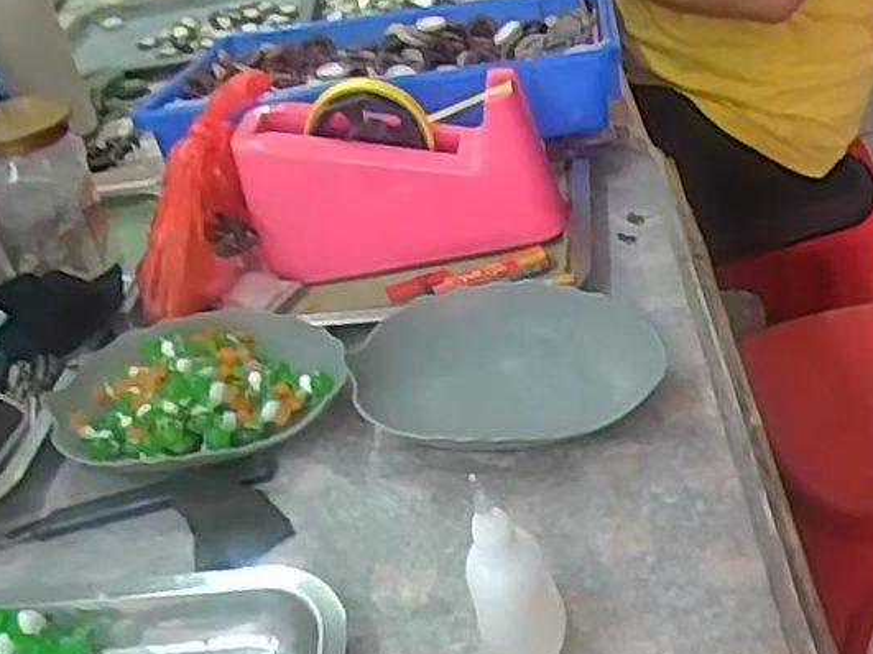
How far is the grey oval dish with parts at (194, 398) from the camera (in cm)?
55.5
